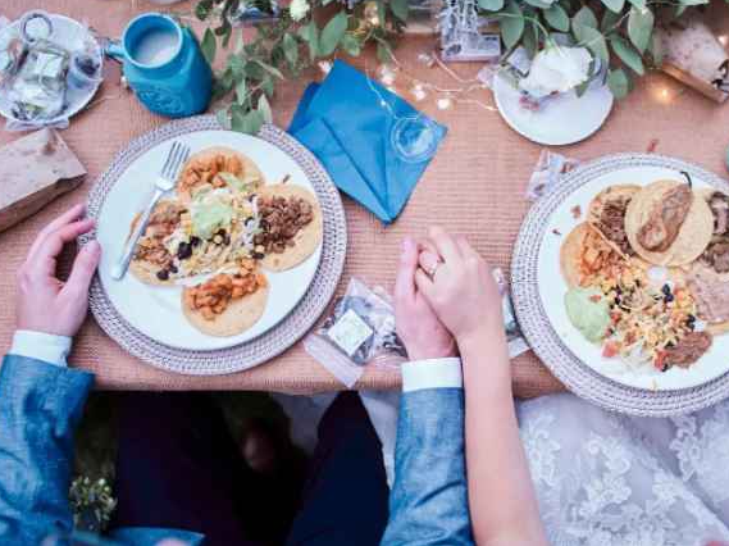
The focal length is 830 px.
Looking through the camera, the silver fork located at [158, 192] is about 39.7 inches away.
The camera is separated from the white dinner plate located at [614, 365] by 37.8 inches.
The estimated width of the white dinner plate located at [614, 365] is 10.8 inches.
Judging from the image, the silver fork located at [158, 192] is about 7.2 inches long.
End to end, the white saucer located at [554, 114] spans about 5.5 inches.
